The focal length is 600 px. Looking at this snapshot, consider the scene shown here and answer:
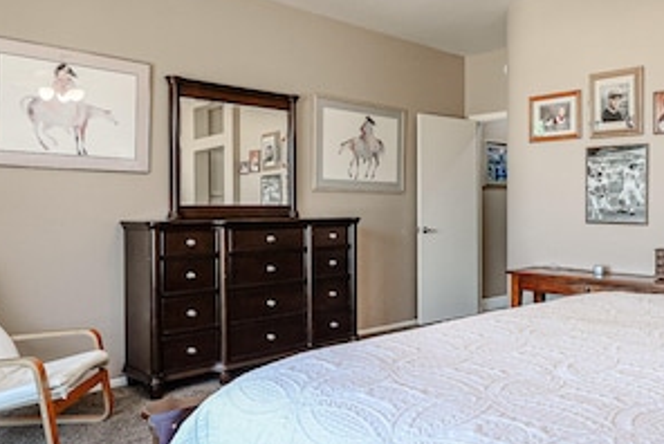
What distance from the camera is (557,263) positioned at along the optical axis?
13.6 feet

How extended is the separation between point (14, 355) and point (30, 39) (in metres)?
1.73

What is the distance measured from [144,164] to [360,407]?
3.18m

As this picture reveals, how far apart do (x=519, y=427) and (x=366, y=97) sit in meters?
4.28

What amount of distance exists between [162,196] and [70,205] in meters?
0.55

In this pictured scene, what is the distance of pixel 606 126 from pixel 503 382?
3140mm

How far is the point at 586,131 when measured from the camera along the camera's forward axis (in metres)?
3.93

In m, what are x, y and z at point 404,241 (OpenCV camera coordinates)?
(0.68, 0.16, 5.31)

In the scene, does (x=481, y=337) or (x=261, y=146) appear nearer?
(x=481, y=337)

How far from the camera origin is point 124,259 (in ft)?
12.8

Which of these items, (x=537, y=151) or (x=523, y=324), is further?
(x=537, y=151)

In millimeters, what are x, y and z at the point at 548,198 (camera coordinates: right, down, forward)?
(1586, -175, 4191)

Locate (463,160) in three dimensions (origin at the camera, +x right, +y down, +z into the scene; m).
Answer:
(1.26, -0.59, 5.52)

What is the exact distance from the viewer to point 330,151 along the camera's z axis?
4770 millimetres

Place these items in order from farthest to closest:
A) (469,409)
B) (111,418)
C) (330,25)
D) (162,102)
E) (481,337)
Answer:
(330,25) > (162,102) > (111,418) > (481,337) > (469,409)

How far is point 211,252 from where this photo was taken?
377cm

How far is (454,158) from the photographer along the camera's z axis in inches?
215

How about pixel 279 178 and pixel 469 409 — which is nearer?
pixel 469 409

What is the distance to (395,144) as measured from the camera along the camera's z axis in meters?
5.20

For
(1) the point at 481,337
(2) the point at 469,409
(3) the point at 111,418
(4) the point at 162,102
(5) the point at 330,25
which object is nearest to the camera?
(2) the point at 469,409

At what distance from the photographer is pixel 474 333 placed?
1.66 meters

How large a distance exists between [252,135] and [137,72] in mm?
865

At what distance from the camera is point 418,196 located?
17.3ft
